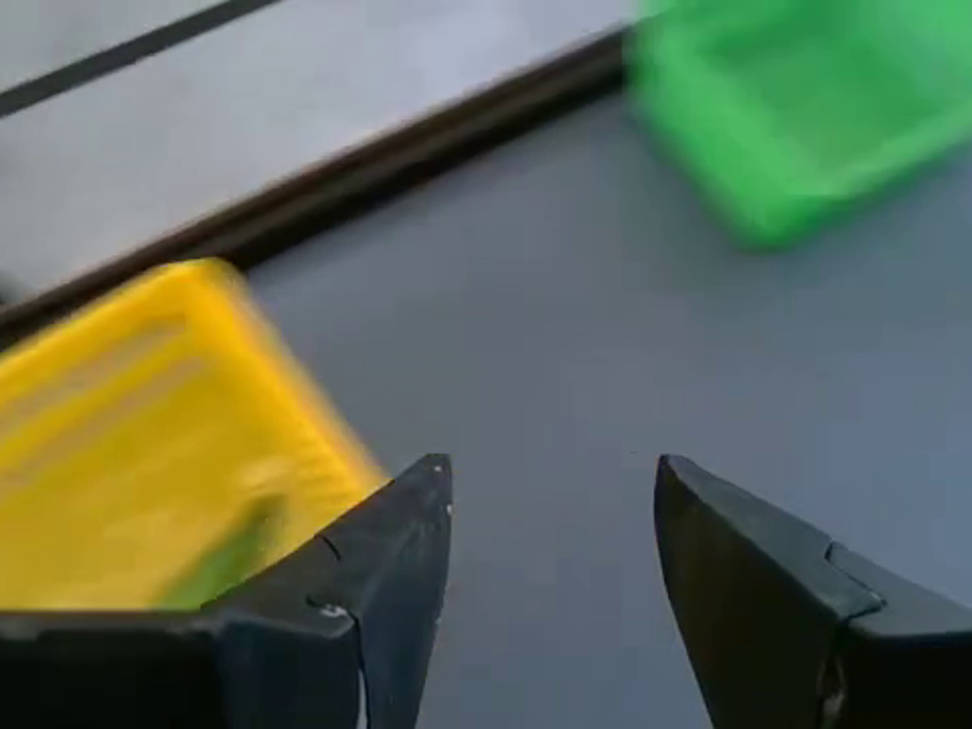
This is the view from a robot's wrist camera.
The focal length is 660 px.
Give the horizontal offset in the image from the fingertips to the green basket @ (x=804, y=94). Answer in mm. right by 133 millimeters
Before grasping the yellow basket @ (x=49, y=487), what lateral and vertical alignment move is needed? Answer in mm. left by 163 millimeters, down by 57 millimeters
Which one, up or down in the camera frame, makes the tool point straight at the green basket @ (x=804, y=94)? up
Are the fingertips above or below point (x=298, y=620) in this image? above
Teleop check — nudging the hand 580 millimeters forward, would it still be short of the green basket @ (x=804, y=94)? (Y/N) N
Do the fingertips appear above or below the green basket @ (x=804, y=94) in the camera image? below
